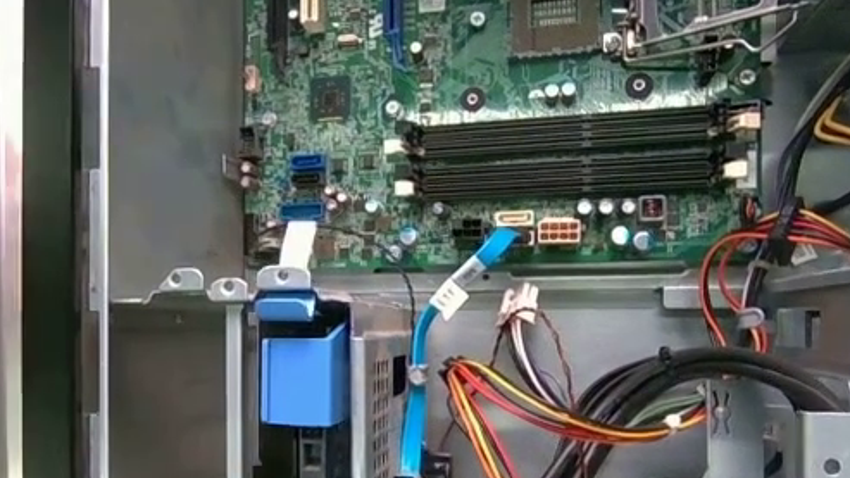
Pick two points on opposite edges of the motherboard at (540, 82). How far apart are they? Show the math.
Real size ~ 24.0 cm
Edges: (245, 82), (761, 82)
Size in the image = 761 - 245 = 516 px
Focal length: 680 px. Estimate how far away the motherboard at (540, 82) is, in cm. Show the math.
Distance = focal length * real size / size in the image = 680 * 24.0 / 516 = 31.6 cm
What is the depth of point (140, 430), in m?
0.268
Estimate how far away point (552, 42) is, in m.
0.314
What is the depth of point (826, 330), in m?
0.229
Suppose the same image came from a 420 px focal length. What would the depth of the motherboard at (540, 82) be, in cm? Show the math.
Distance = focal length * real size / size in the image = 420 * 24.0 / 516 = 19.5 cm
